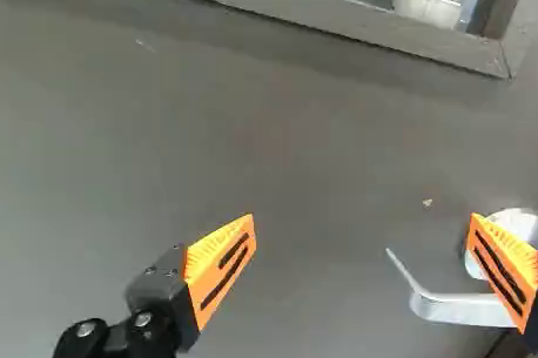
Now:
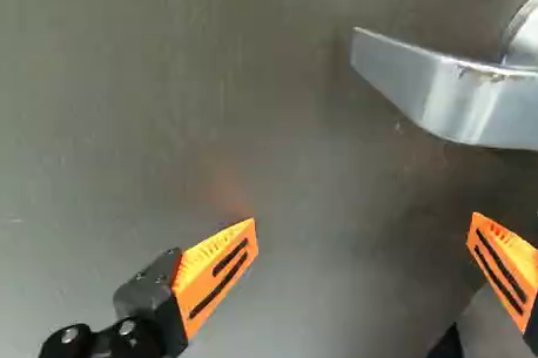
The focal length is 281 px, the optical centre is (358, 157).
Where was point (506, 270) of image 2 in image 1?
on the gripper
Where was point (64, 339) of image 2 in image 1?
on the gripper
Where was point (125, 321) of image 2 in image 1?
on the gripper
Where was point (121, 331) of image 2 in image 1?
on the gripper
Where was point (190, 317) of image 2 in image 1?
on the gripper
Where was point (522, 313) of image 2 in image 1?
on the gripper
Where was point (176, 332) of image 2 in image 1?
on the gripper
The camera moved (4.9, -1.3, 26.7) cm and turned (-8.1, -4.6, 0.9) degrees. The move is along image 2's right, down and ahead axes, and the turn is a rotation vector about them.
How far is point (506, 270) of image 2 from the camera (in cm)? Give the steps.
Same point in image 1: it moves with the camera, so can't triangulate
Depth by eye ≈ 13.9 cm
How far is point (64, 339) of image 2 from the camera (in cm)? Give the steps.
Same point in image 1: it moves with the camera, so can't triangulate
Depth by eye ≈ 9.4 cm
